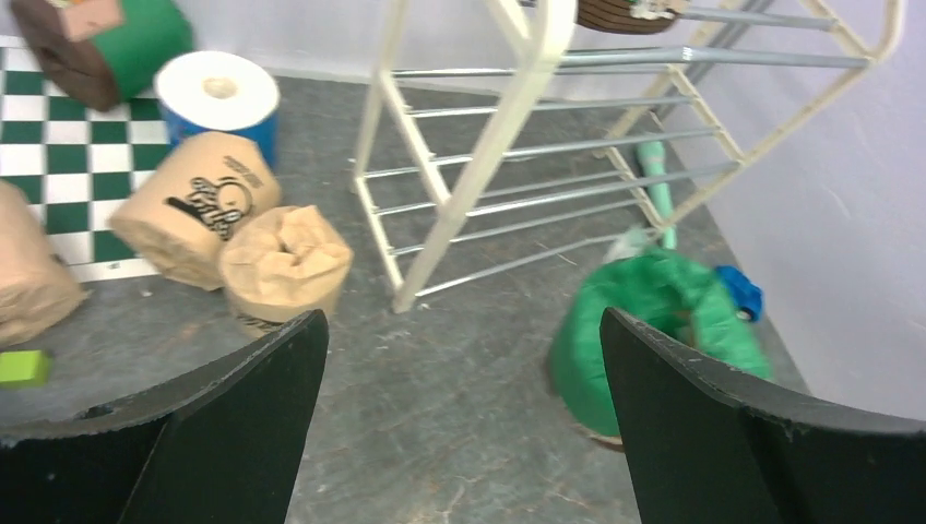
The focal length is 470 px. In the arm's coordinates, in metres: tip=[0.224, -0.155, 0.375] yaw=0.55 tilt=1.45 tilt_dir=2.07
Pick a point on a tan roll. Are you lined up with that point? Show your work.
Tan roll: at (210, 188)
Going straight down, the gripper lands at: (333, 481)
Gap right in the picture ≈ -0.154 m
Gap up in the picture ≈ 0.222 m
Picture right, in the arm's axes = (cos(yaw), sin(yaw)) = (cos(0.55), sin(0.55)) = (0.853, 0.523)
Picture up, in the arm's axes = (-sin(yaw), cos(yaw)) = (-0.523, 0.853)
Move = gap right · picture right + gap up · picture up = -0.154 · (0.853, 0.523) + 0.222 · (-0.523, 0.853) = (-0.247, 0.109) m
New position = tip + move = (0.224, -0.155) + (-0.247, 0.109) = (-0.023, -0.046) m
Distance to move = √((-0.247)² + 0.109²) = 0.270 m
Lined up (within 0.02 m)? 0.270 ≥ 0.02, so no
